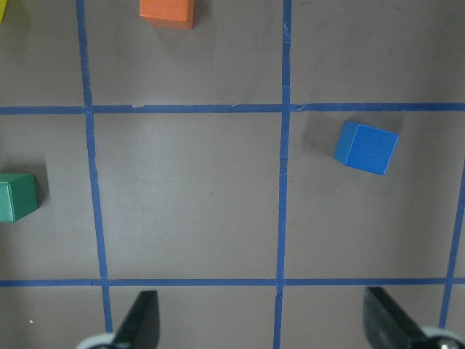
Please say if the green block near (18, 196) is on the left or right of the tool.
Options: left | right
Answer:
left
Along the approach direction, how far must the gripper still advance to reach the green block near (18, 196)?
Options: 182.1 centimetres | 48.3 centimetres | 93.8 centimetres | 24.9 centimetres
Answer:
24.9 centimetres
